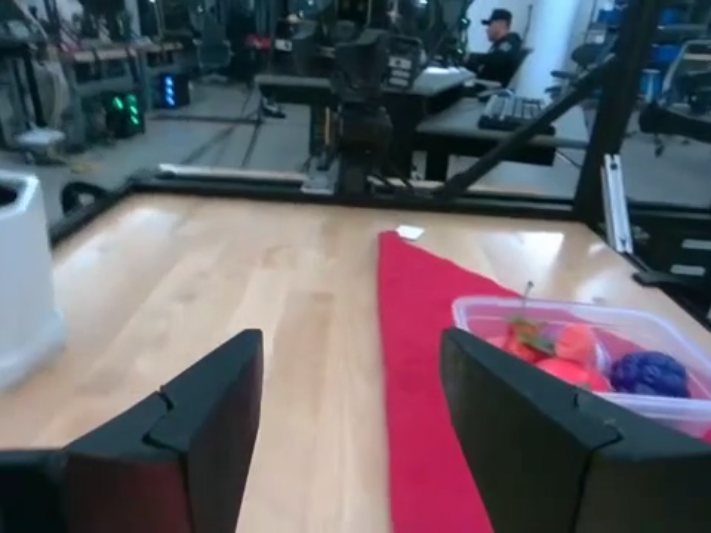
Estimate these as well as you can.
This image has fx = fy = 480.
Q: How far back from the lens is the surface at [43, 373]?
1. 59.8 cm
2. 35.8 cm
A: 2. 35.8 cm
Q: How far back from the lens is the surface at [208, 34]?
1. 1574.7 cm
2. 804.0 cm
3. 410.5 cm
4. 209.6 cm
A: 3. 410.5 cm
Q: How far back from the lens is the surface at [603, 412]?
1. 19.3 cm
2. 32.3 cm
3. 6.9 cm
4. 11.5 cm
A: 3. 6.9 cm
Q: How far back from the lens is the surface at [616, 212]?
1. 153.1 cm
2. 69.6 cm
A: 2. 69.6 cm
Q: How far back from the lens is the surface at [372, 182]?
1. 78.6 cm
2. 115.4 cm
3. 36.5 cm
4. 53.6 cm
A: 1. 78.6 cm
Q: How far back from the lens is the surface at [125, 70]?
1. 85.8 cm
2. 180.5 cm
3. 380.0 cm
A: 3. 380.0 cm
